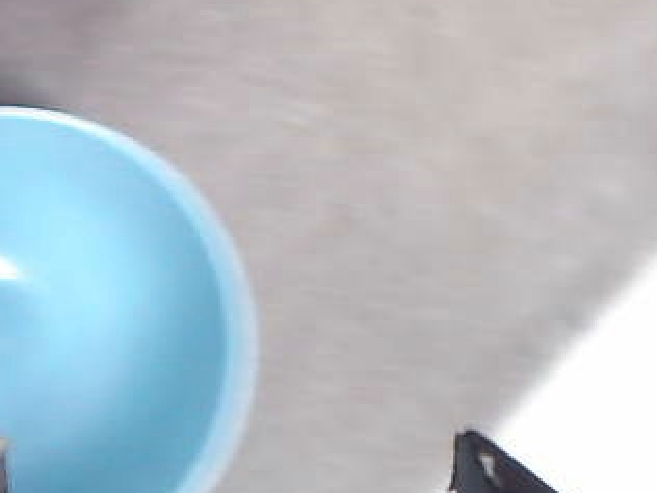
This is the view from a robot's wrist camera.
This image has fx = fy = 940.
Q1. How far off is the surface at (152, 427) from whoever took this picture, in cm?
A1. About 27 cm.

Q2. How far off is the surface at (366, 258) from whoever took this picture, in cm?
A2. About 36 cm.

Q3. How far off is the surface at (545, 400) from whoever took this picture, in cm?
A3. About 39 cm.

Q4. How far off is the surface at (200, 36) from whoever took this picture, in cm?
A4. About 35 cm.

